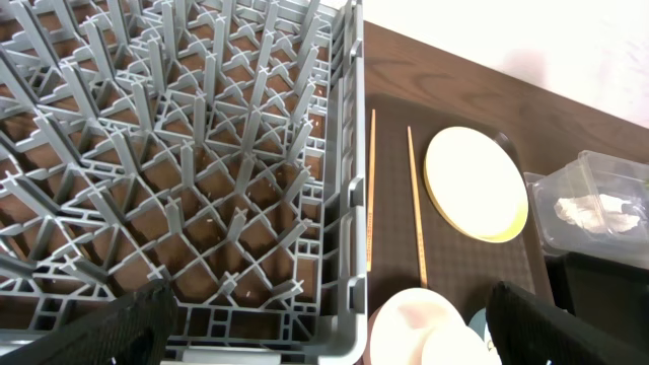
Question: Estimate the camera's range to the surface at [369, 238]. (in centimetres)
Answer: 40.5 centimetres

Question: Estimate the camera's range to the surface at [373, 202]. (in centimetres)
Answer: 42.9 centimetres

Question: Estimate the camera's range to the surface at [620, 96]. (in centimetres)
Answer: 69.9 centimetres

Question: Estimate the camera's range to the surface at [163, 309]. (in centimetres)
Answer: 9.7 centimetres

